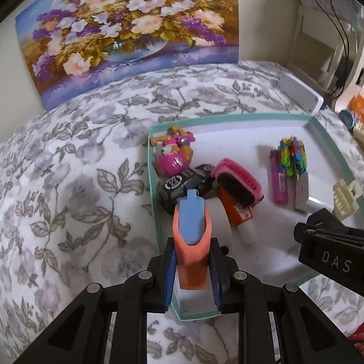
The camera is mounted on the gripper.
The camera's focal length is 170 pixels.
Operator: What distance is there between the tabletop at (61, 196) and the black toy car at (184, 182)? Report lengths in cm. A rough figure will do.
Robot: Roughly 20 cm.
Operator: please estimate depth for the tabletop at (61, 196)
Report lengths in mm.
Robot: Roughly 220 mm.
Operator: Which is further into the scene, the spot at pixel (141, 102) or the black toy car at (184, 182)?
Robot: It would be the spot at pixel (141, 102).
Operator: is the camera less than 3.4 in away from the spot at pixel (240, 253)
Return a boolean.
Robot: False
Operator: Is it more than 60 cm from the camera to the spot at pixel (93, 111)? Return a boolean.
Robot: False
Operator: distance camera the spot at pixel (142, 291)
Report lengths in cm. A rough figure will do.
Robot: Approximately 6 cm.
